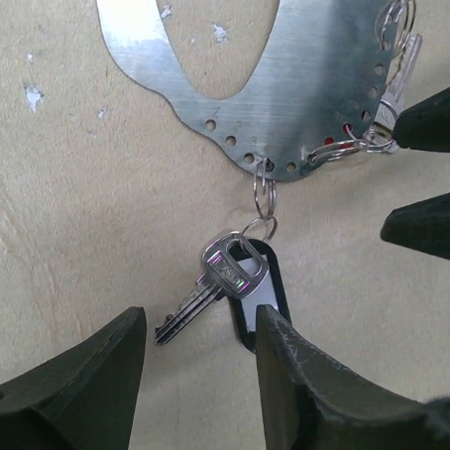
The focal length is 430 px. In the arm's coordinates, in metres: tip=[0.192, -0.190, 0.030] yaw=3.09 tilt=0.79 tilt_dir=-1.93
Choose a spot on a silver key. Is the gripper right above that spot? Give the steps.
Silver key: pixel (224, 280)
Going straight down, the gripper lands at: (188, 301)
Offset right in the picture: about 0.014 m
Offset up in the picture: about 0.009 m
Picture right, in the arm's axes = (cos(yaw), sin(yaw)) = (cos(3.09), sin(3.09)) = (-0.999, 0.052)
Picture up, in the arm's axes = (-sin(yaw), cos(yaw)) = (-0.052, -0.999)
Move = offset right * picture right + offset up * picture up = 0.014 * (-0.999, 0.052) + 0.009 * (-0.052, -0.999) = (-0.014, -0.008) m
New position = tip + move = (0.192, -0.190) + (-0.014, -0.008) = (0.178, -0.198) m
Length of the move = sqrt((-0.014)^2 + (-0.008)^2) = 0.016 m
Lined up (within 0.02 m)? 0.016 < 0.02, so yes
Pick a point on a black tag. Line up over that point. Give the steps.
Black tag: pixel (244, 309)
Going straight down, the gripper lands at: (188, 301)
Offset right in the picture: about 0.023 m
Offset up in the picture: about -0.005 m
Picture right, in the arm's axes = (cos(yaw), sin(yaw)) = (cos(3.09), sin(3.09)) = (-0.999, 0.052)
Picture up, in the arm's axes = (-sin(yaw), cos(yaw)) = (-0.052, -0.999)
Move = offset right * picture right + offset up * picture up = 0.023 * (-0.999, 0.052) + (-0.005) * (-0.052, -0.999) = (-0.023, 0.006) m
New position = tip + move = (0.192, -0.190) + (-0.023, 0.006) = (0.169, -0.184) m
Length of the move = sqrt((-0.023)^2 + 0.006^2) = 0.024 m
Lined up before the move (within 0.02 m)? 0.024 >= 0.02, so no
